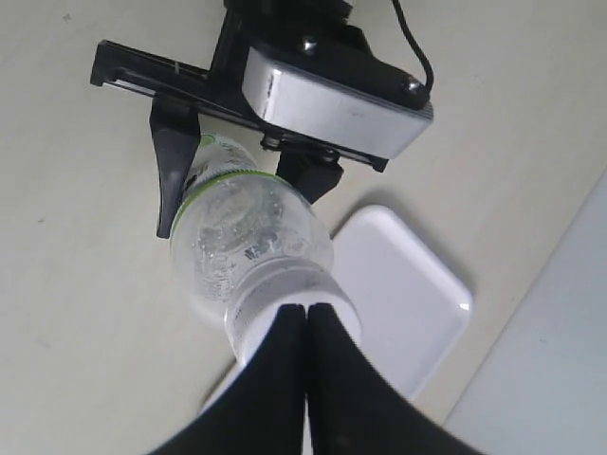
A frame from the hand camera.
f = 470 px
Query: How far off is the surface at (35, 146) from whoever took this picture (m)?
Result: 0.300
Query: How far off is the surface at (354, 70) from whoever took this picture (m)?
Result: 0.174
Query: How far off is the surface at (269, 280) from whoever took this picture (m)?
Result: 0.145
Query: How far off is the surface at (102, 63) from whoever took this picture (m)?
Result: 0.223
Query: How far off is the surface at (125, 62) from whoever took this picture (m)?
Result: 0.226
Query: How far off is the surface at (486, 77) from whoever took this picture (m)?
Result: 0.439
